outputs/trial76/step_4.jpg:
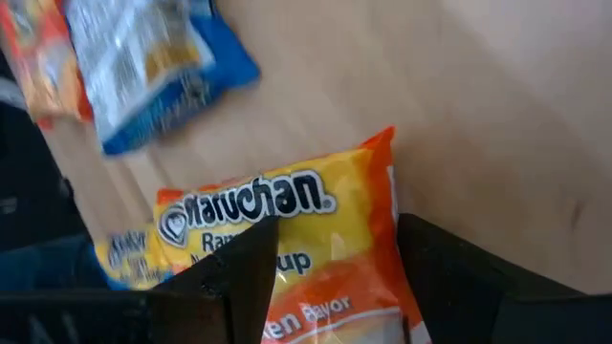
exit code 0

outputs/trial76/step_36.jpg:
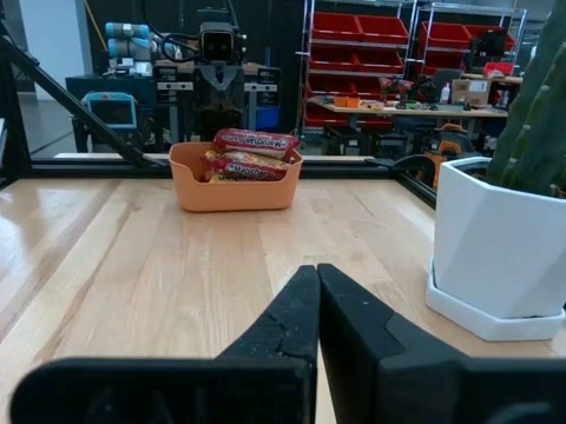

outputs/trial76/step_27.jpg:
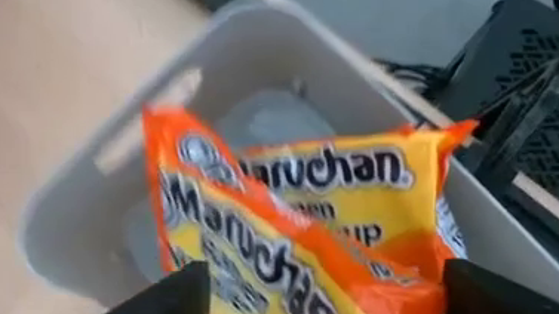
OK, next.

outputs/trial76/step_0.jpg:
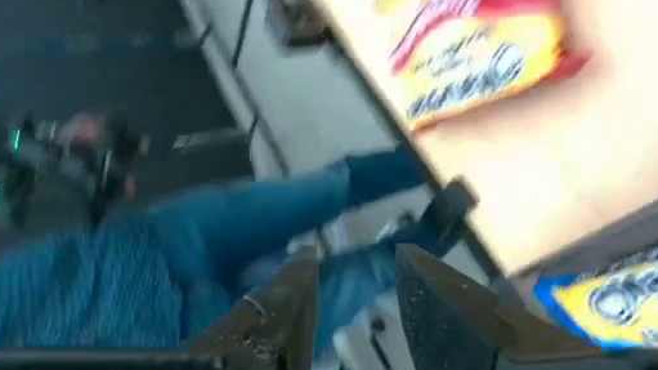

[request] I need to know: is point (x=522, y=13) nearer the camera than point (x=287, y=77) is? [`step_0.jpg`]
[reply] yes
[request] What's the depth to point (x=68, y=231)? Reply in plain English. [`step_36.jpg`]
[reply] In camera coordinates, point (x=68, y=231) has a depth of 50.4cm.
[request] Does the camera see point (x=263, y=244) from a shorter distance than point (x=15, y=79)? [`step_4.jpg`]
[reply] yes
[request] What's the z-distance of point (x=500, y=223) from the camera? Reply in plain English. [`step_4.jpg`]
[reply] In camera coordinates, point (x=500, y=223) has a depth of 9.4cm.
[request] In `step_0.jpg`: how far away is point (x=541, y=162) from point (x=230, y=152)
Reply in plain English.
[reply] Point (x=230, y=152) and point (x=541, y=162) are 265.8cm apart.
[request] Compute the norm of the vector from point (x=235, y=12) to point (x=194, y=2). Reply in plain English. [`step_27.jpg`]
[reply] Measured point to point, point (x=235, y=12) and point (x=194, y=2) are 10.0cm apart.
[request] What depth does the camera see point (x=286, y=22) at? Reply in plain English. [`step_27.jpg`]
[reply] Point (x=286, y=22) is at a depth of 18.7cm.
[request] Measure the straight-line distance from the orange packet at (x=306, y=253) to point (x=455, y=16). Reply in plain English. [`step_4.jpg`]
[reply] A straight line from the orange packet at (x=306, y=253) to point (x=455, y=16) would be 8.8cm long.
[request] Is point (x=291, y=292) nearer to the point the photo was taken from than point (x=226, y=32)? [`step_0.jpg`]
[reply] yes
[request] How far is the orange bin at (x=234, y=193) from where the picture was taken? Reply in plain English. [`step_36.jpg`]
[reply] Seen from the camera, the orange bin at (x=234, y=193) lies at a depth of 57.2cm.
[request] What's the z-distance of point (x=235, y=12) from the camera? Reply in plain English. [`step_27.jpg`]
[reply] The depth of point (x=235, y=12) is 17.9cm.
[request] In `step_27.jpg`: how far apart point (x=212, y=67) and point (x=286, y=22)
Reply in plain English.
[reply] The Euclidean distance from point (x=212, y=67) to point (x=286, y=22) measures 3.6cm.
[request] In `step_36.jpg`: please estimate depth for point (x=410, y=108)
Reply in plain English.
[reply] The z-distance from the camera to point (x=410, y=108) is 316.1cm.
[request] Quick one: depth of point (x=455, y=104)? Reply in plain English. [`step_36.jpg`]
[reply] Relative to the camera, point (x=455, y=104) sits at a depth of 342.0cm.
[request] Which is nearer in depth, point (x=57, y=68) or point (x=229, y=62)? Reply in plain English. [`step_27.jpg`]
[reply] Between point (x=57, y=68) and point (x=229, y=62), the one closer to the camera is point (x=229, y=62).
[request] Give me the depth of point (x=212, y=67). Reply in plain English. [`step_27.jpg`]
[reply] Seen from the camera, point (x=212, y=67) lies at a depth of 20.1cm.
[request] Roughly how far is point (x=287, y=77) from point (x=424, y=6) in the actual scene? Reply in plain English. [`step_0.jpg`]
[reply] In the real scene, point (x=287, y=77) and point (x=424, y=6) are separated by 195.5cm, point to point.
